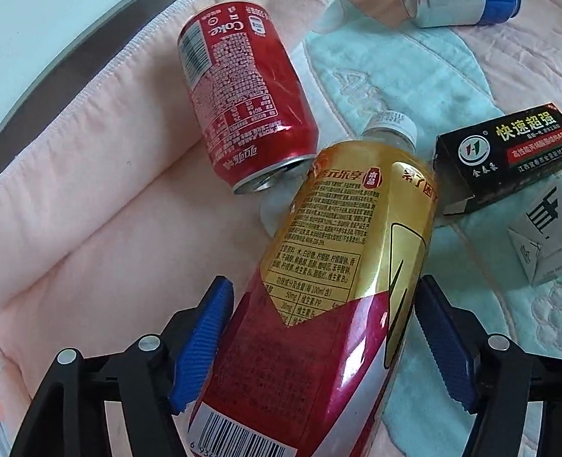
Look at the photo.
<question>Taking 300 millimetres as the threshold, is point 471,156 beyond it from the camera?</question>
<answer>no</answer>
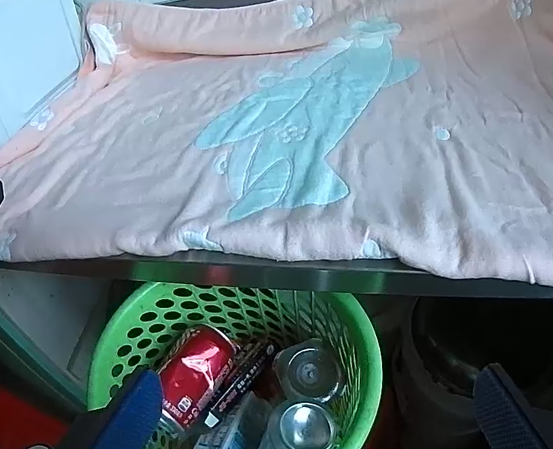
<question>Taking 800 millimetres as the threshold, is point 435,100 beyond it from the camera?</question>
<answer>no</answer>
